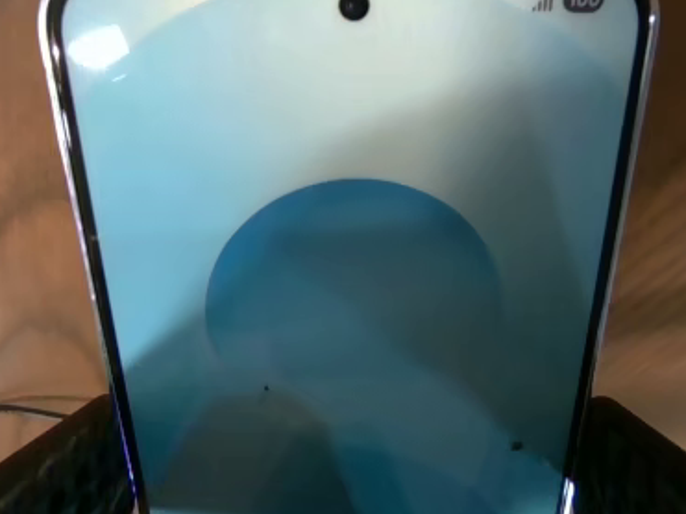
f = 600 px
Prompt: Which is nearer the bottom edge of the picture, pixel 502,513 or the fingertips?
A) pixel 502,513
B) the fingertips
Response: A

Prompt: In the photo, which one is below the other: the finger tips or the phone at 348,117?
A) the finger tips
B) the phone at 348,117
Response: A

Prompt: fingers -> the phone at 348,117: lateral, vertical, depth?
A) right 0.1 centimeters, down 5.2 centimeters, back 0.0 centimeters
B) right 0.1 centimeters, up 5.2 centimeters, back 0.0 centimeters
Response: B

